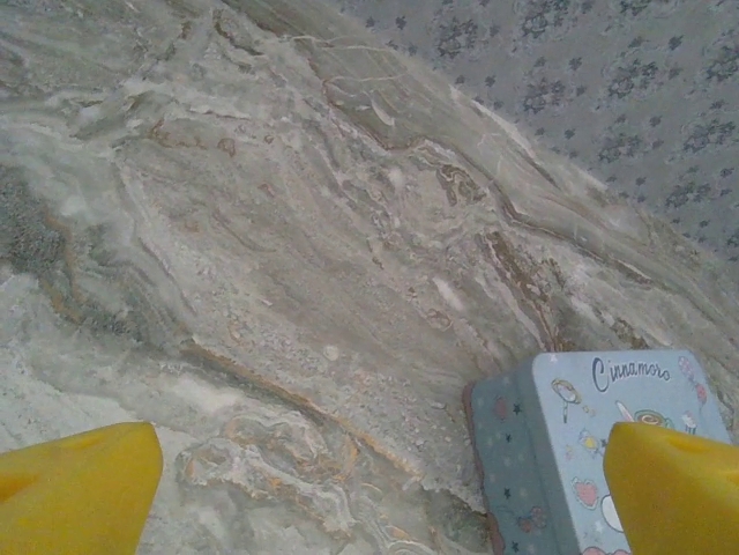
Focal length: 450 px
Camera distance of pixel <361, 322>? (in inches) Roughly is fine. Roughly 12 in.
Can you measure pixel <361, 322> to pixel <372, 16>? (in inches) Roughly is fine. About 13 in.
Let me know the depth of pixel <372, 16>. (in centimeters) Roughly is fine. That's 47 cm.
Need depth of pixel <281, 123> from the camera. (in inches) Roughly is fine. It's 14 in away.
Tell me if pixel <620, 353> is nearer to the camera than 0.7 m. yes
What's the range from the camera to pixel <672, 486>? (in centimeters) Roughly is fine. 7 cm, roughly.
